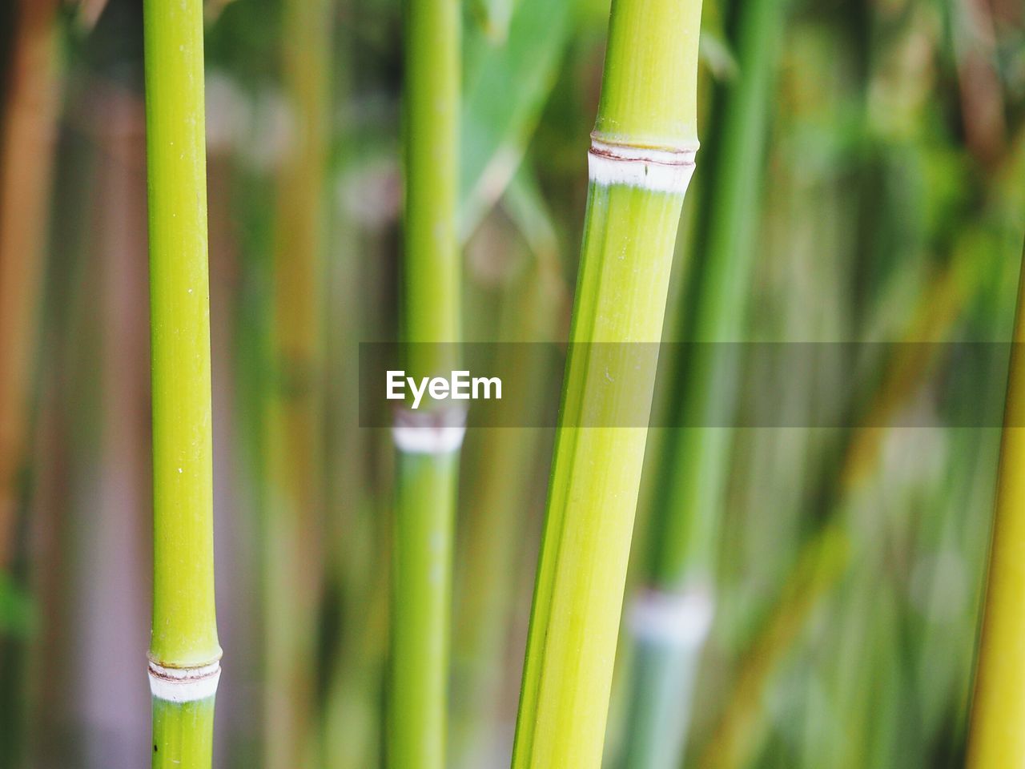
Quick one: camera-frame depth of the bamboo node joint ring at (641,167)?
~32.5 centimetres

